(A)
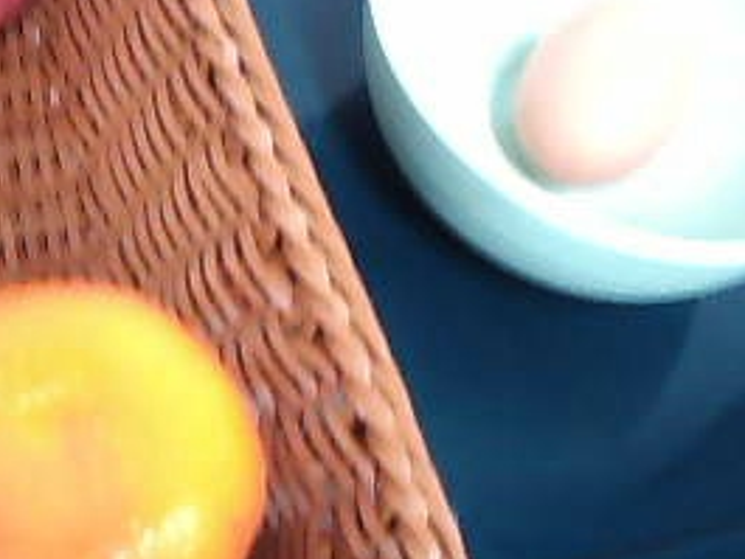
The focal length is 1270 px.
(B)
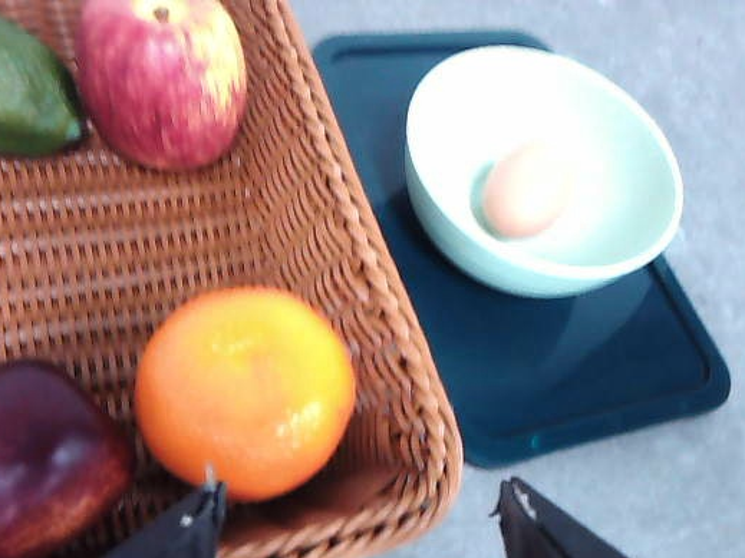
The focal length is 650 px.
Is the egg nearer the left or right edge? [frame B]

right

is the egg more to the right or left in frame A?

right

